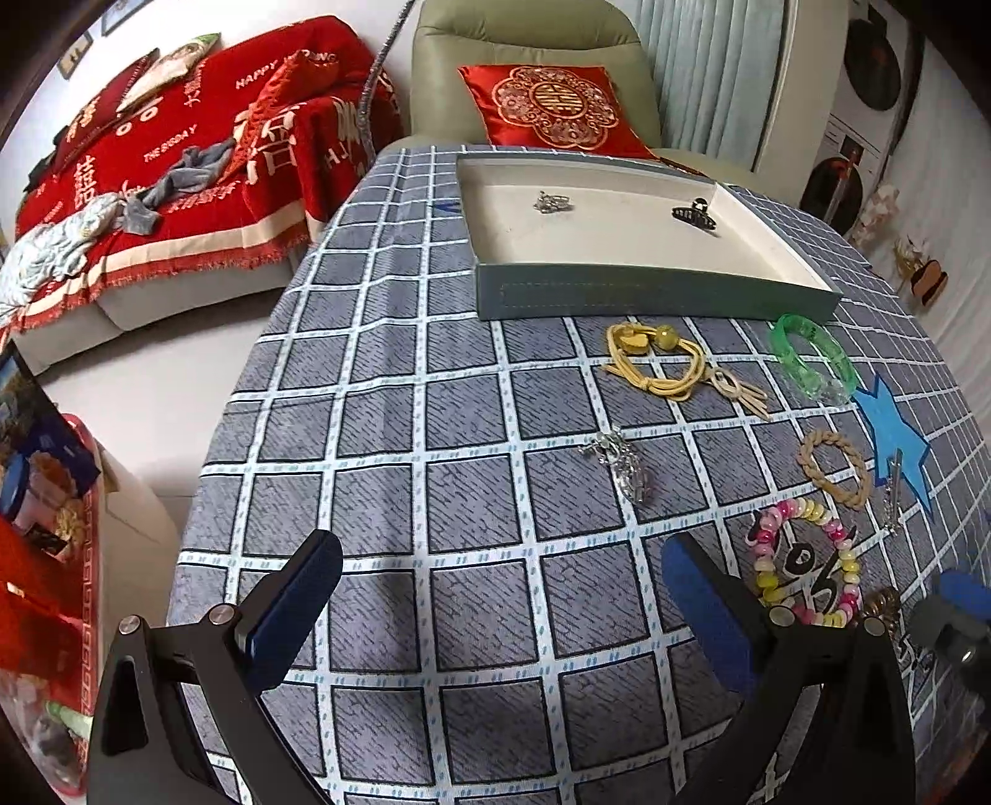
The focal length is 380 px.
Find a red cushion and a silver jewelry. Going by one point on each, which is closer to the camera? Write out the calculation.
Red cushion: at (528, 104), depth ≈ 66.3 cm
Silver jewelry: at (611, 448), depth ≈ 15.4 cm
Comparison: 15.4 < 66.3
Answer: silver jewelry
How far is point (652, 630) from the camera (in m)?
0.112
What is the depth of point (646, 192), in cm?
32.6
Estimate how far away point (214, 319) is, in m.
1.019
